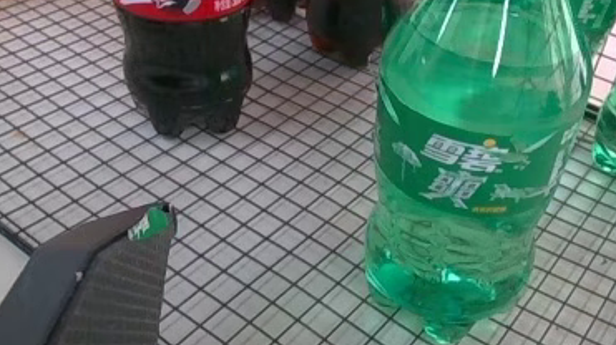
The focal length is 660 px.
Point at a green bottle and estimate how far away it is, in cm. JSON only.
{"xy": [477, 120], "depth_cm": 18.3}
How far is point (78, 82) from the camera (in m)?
0.36
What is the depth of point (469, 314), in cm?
24.1
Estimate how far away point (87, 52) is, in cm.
38.9
